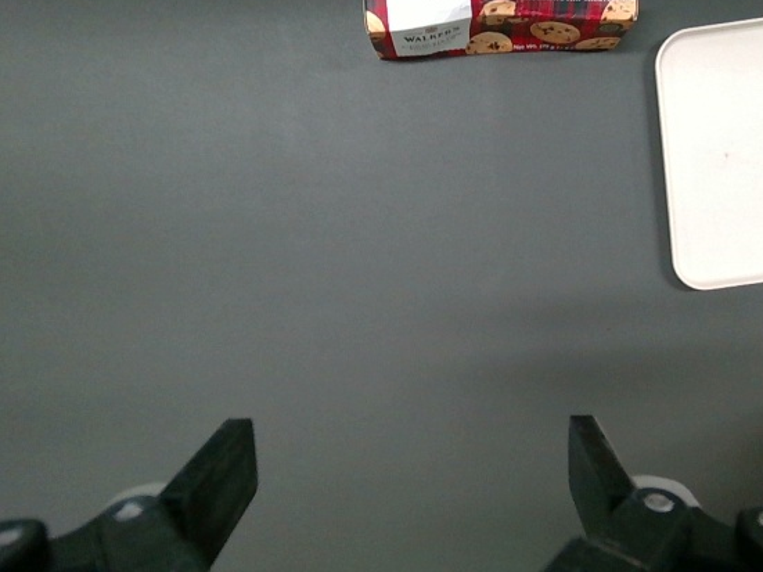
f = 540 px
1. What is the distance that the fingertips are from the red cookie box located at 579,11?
The distance separating the red cookie box from the fingertips is 0.405 m.
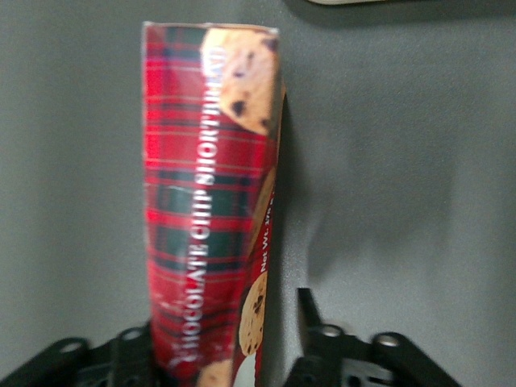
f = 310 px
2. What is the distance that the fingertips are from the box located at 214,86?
The distance separating the box located at 214,86 from the fingertips is 0.114 m.
